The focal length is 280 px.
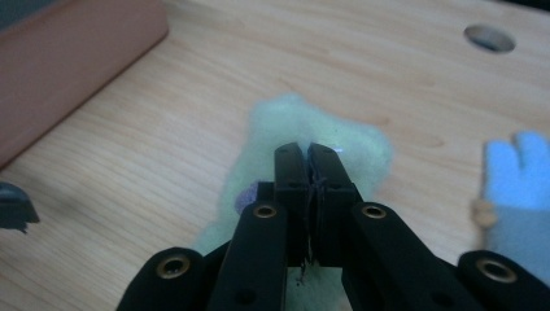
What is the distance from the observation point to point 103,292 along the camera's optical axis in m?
0.149

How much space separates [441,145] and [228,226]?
0.548 feet

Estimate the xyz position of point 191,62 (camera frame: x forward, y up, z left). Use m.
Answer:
(0.254, 0.083, 0.075)

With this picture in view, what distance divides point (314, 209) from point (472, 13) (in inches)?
14.43

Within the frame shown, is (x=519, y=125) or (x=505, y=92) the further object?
(x=505, y=92)

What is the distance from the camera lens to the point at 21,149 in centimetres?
19.2

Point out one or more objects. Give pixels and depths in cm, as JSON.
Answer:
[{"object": "pink tub", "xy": [71, 58], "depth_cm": 19.5}]

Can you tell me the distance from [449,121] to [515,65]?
0.383ft

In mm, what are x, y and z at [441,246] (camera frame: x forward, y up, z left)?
(169, -56, -101)

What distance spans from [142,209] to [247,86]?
5.01 inches

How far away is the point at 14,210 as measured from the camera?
115mm

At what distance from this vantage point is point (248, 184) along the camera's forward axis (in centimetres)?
17.6

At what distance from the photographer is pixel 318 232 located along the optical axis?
0.080m

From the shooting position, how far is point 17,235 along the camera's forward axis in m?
0.164

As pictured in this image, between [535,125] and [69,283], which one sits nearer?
[69,283]

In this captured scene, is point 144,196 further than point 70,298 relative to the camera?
Yes

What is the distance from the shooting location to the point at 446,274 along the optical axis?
0.167 ft

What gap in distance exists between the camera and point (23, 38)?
0.163 m
